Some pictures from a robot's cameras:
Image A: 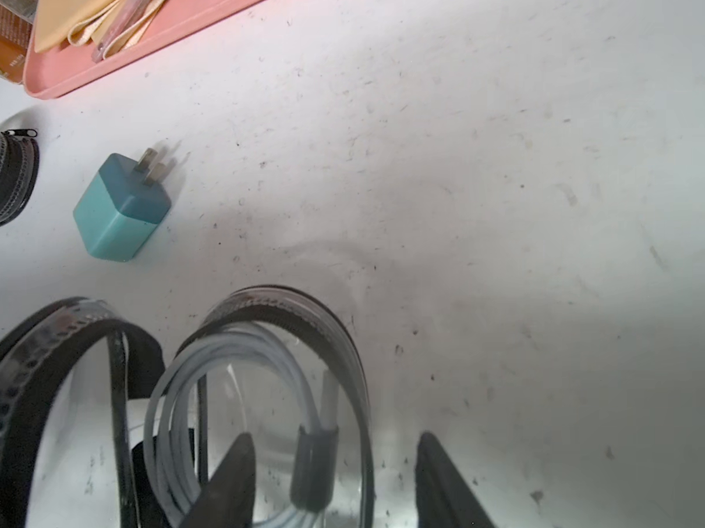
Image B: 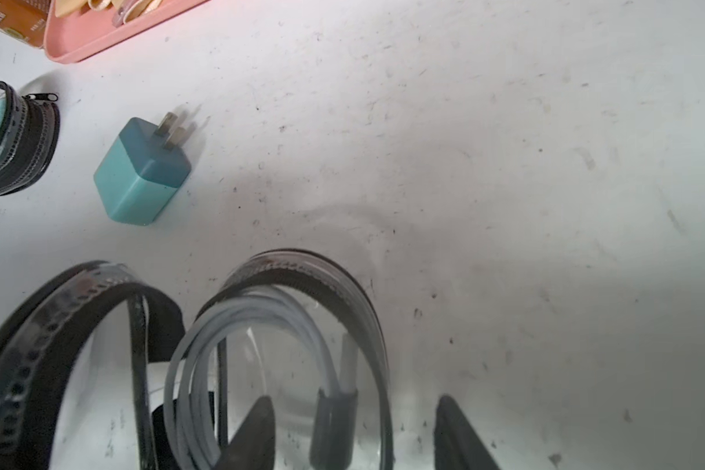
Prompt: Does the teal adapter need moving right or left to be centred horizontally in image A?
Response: right

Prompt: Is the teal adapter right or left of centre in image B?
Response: left

